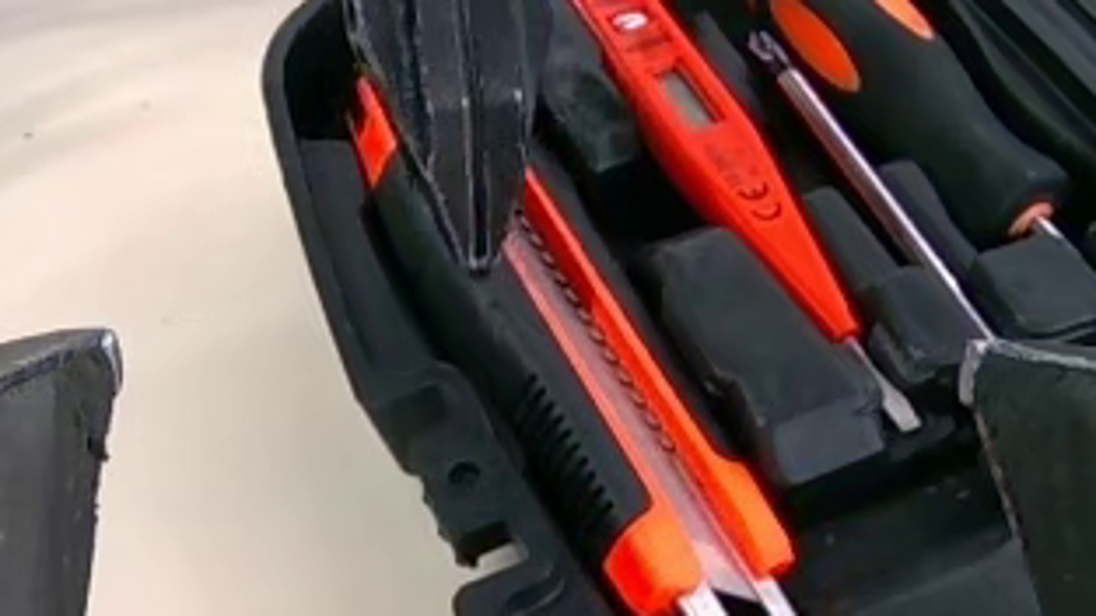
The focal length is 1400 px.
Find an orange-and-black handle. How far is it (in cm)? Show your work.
Position in the image: (845, 19)
Opposite edges: (844, 108), (937, 28)
Apparent size = √((937 - 844)² + (108 - 28)²) = 123 px
Physical size ≈ 2.3 cm
Distance from the camera = focal length · physical size / apparent size = 1400 · 2.3 / 123 = 26.2 cm
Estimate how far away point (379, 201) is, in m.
0.252
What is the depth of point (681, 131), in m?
0.257
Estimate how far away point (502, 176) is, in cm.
22.2
